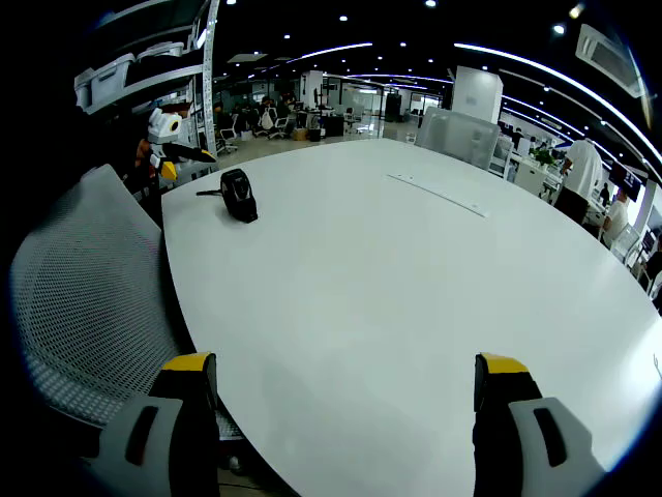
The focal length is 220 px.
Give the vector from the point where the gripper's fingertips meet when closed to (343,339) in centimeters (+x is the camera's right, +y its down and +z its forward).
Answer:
(0.1, 2.5, 9.0)

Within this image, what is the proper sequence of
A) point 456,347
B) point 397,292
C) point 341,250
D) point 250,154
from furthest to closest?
point 250,154
point 341,250
point 397,292
point 456,347

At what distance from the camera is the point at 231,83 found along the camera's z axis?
4.059m

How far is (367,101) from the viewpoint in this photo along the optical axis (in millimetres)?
5055

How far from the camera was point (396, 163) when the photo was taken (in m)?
0.730

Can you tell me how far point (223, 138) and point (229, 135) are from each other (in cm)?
27.2

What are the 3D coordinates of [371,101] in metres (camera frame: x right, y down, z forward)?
(0.932, -4.331, 5.073)

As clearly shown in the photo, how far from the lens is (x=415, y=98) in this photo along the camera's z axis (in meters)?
4.819

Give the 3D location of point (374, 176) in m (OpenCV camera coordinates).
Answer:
(0.103, -0.224, 0.594)

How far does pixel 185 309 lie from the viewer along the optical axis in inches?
8.90

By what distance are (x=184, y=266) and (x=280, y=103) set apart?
19.877 ft

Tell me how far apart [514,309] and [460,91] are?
220.75 inches

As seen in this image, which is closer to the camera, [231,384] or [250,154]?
[231,384]

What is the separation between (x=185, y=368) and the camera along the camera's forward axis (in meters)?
0.074

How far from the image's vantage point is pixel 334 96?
497.0 cm

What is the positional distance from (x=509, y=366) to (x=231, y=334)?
9.58 inches

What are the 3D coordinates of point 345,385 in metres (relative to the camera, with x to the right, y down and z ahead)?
(0.006, 0.119, 0.175)

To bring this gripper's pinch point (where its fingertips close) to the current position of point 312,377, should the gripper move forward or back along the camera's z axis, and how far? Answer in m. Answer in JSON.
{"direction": "forward", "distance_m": 0.056}

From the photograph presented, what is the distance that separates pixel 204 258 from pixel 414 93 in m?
6.824

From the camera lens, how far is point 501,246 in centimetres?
35.7

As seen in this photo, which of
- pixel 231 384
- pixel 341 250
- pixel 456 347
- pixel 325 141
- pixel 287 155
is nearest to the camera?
pixel 231 384

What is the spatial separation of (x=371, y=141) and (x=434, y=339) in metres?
1.109

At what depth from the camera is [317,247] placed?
0.330 m

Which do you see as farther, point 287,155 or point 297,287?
point 287,155

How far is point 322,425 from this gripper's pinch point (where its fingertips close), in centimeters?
8.6

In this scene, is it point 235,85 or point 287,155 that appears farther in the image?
point 235,85

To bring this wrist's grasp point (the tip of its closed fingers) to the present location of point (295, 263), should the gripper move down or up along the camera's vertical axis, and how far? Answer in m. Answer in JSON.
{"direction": "up", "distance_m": 0.050}
